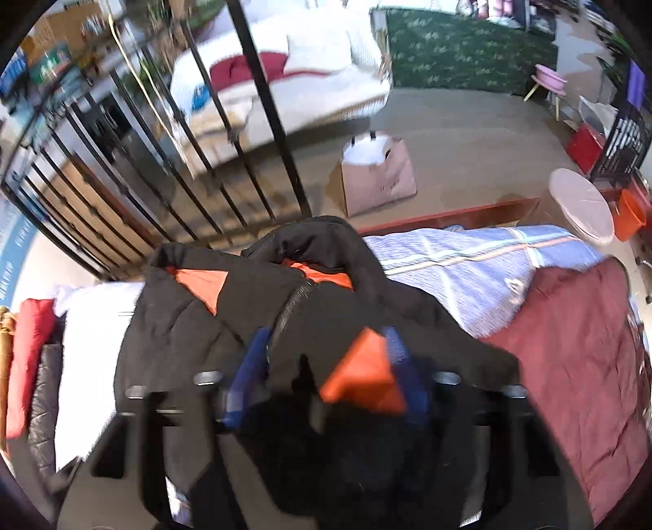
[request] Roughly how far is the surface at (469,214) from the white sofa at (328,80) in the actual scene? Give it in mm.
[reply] 896 mm
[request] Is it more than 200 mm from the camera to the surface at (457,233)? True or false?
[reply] True
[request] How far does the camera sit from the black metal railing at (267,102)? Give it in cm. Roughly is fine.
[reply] 48 cm
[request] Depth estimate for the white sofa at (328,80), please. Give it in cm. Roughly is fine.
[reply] 97 cm
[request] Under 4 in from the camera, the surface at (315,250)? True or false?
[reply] False
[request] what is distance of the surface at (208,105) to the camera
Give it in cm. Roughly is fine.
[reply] 95 cm
